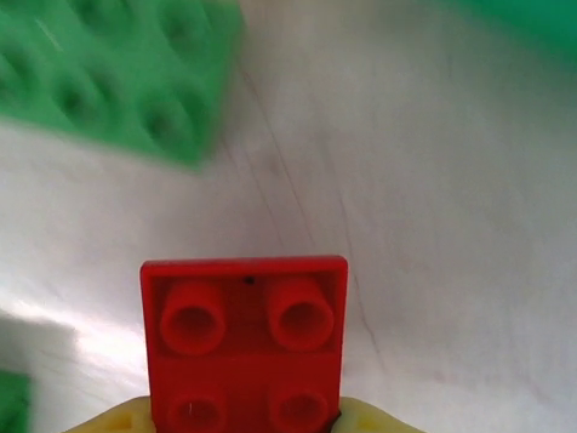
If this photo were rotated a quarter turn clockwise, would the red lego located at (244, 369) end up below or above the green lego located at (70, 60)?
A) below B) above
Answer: A
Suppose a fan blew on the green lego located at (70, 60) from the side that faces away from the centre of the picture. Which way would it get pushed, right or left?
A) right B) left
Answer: A
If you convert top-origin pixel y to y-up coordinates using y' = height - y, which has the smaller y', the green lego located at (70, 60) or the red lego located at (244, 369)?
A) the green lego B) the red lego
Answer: B
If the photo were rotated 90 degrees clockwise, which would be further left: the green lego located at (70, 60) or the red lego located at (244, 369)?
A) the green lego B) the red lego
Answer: B
